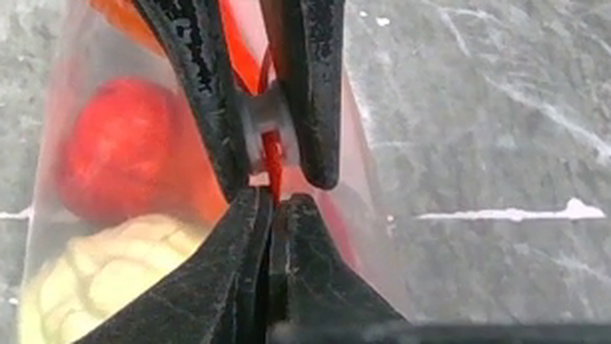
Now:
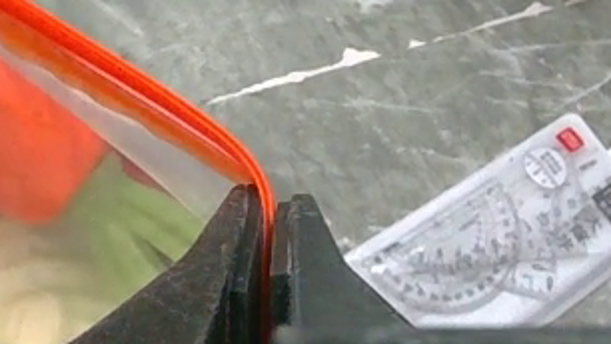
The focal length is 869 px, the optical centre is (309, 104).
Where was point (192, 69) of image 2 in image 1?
[411, 173]
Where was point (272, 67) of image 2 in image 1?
[492, 196]
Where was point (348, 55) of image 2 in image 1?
[573, 205]
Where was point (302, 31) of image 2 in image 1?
[532, 164]
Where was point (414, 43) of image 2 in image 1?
out of view
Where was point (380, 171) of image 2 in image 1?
out of view
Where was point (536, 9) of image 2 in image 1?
out of view
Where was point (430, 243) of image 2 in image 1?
out of view
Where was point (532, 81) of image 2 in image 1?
out of view
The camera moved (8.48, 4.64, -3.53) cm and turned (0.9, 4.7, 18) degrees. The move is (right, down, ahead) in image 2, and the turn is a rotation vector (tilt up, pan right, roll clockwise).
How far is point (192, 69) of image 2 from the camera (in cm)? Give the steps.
Match in image 1: (411, 173)
Lens distortion: small
Without the rotation = (411, 173) rotated by (-0.9, -4.7, -18) degrees = (359, 162)
Shift in x = 359 − 192 = 167 px
Pixels from centre = 359 − 309 = 50 px
Depth = (focal length × move right − pixels from centre × move ahead) ÷ shift = (869 × 8.48 − 50 × (-3.53)) ÷ 167 = (7369.12 − (-176.5)) ÷ 167 = 7545.62 ÷ 167 = 45.2 cm
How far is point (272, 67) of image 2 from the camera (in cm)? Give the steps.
Match in image 1: (492, 196)
Lens distortion: small
Without the rotation = (492, 196) rotated by (-0.9, -4.7, -18) degrees = (441, 159)
Shift in x = 441 − 272 = 169 px
Pixels from centre = 441 − 309 = 132 px
Depth = (focal length × move right − pixels from centre × move ahead) ÷ shift = (869 × 8.48 − 132 × (-3.53)) ÷ 169 = (7369.12 − (-465.96)) ÷ 169 = 7835.08 ÷ 169 = 46.4 cm
